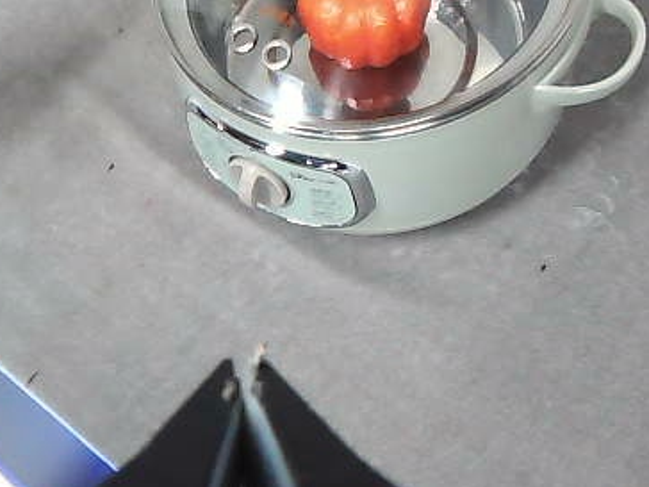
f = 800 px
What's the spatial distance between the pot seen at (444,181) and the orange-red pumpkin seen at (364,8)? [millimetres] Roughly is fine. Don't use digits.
one hundred twelve millimetres
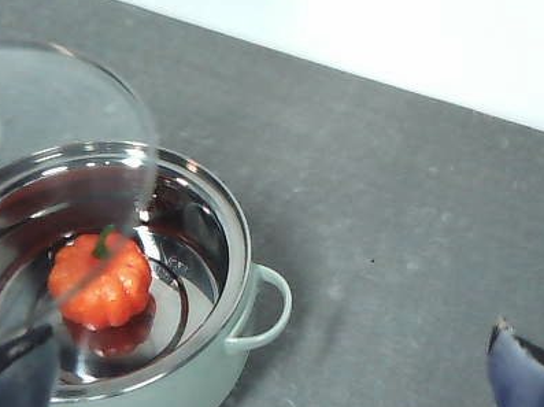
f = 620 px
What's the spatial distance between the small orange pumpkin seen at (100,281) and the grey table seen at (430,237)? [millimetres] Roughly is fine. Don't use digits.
three hundred sixty-three millimetres
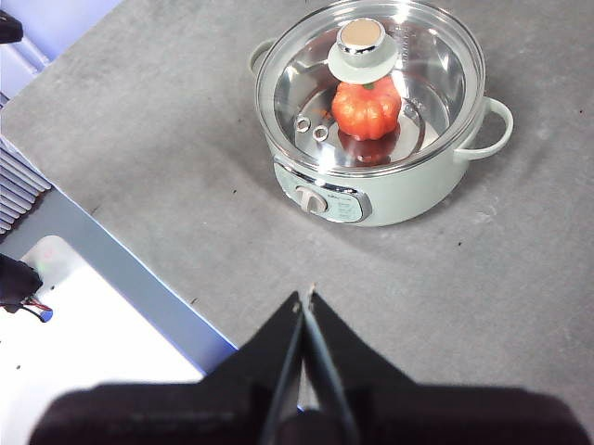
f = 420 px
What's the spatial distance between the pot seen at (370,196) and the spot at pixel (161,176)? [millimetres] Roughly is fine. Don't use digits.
three hundred thirty-six millimetres
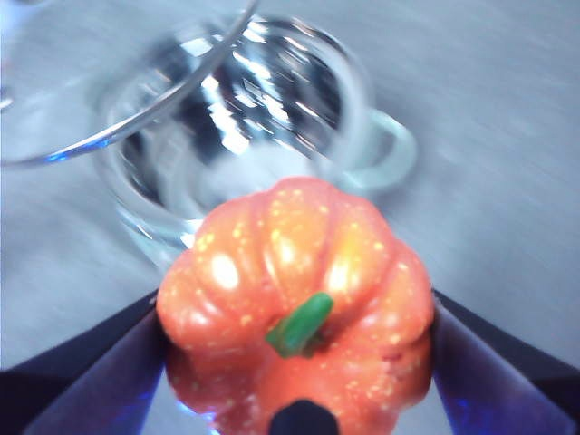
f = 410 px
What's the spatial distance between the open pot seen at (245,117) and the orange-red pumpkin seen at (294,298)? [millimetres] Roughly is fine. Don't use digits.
three hundred eighty-seven millimetres
